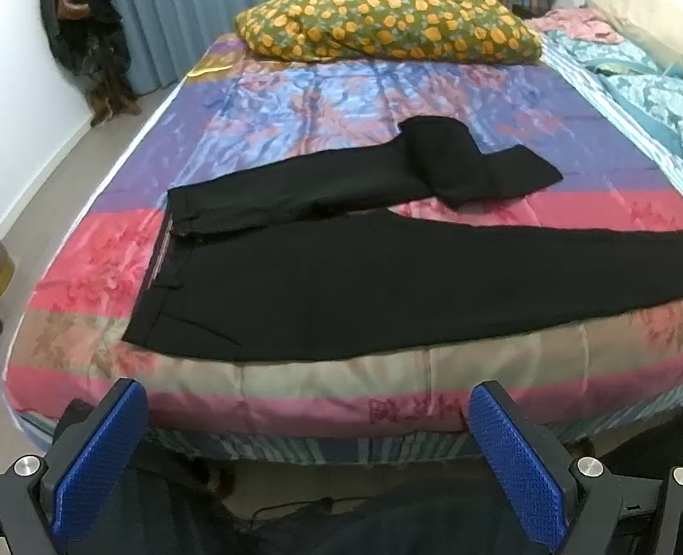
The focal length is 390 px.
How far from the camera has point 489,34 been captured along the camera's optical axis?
986 mm

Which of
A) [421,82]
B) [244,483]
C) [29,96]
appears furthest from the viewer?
[29,96]

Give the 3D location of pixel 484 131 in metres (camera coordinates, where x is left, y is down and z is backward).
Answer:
(-0.320, -0.318, -0.778)

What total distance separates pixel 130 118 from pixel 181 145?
1899 mm

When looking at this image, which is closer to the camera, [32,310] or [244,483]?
[32,310]

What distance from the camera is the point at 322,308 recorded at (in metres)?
0.446

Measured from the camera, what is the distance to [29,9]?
1322mm

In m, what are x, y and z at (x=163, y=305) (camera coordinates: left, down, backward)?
(0.228, 0.036, -0.465)

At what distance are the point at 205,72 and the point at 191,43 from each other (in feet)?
4.982

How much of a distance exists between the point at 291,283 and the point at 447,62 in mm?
1019

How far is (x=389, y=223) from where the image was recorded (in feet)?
1.738

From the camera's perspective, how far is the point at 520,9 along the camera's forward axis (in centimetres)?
190.2

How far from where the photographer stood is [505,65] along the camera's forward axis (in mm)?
1060

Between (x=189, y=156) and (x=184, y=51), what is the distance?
7.159ft

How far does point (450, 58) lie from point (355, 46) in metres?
0.306

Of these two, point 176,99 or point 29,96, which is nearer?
point 176,99

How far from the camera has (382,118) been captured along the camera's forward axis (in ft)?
2.693

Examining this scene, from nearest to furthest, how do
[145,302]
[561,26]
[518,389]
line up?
1. [518,389]
2. [145,302]
3. [561,26]

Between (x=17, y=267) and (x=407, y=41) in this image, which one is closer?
(x=407, y=41)

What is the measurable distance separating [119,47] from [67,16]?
0.455m

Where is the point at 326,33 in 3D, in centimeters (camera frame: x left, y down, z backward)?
(3.0, -76.2, -104.7)

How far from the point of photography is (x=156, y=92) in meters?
2.449

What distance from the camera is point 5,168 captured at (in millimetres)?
1464
